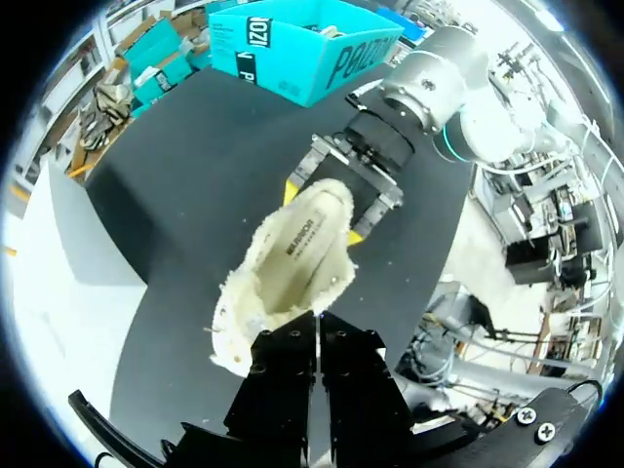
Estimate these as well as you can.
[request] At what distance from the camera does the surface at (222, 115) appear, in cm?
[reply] The depth is 28.7 cm.
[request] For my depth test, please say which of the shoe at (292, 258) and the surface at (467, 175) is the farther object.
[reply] The surface at (467, 175) is deeper.
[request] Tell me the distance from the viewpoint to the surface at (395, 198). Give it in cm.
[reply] Estimated at 23.4 cm.
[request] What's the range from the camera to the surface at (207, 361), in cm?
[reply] I'd estimate 21.2 cm.
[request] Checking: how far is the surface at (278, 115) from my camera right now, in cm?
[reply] About 31.3 cm.
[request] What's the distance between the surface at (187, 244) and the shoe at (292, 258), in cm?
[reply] I'd say 14.7 cm.
